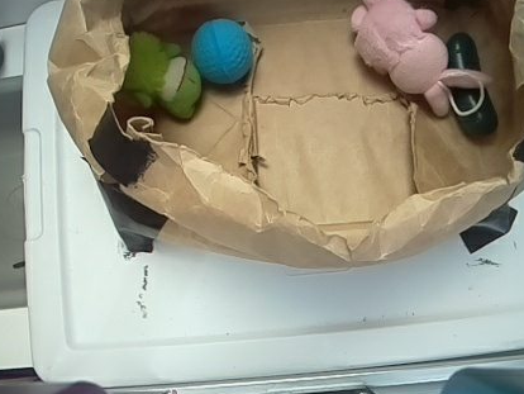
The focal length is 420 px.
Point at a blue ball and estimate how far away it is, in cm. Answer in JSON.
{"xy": [222, 51], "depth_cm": 26.2}
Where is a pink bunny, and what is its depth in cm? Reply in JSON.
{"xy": [400, 42], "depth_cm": 25.5}
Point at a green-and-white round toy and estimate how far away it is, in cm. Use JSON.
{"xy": [166, 77], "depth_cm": 27.1}
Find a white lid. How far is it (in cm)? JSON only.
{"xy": [324, 318], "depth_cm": 28.6}
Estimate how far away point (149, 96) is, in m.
0.272
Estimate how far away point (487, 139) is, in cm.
28.1
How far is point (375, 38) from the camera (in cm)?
26.1
